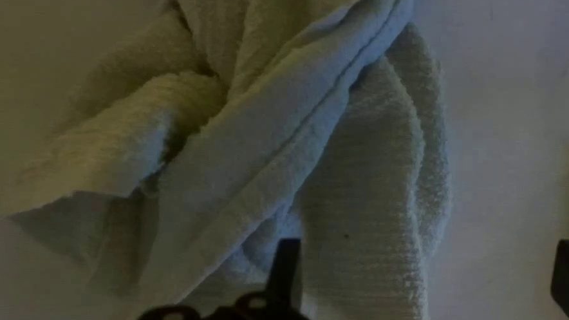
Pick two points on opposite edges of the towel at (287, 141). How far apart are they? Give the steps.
Actual span ≈ 17.2 cm
Edge pixels: (70, 111), (447, 163)
Span in the image = sqrt((447 - 70)^2 + (163 - 111)^2) = 381 px
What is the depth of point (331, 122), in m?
0.188
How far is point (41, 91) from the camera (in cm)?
20.0
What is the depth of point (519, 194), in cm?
26.3
